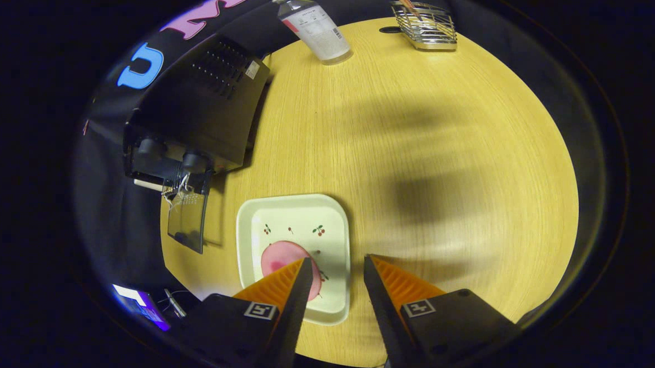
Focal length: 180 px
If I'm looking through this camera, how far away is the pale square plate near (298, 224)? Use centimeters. 19.2cm
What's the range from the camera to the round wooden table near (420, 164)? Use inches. 5.7in
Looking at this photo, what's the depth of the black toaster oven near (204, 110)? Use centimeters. 17.0cm
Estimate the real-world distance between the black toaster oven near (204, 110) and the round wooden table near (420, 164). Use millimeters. 251mm
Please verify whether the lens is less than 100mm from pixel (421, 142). No
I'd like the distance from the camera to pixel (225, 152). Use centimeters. 20.6cm
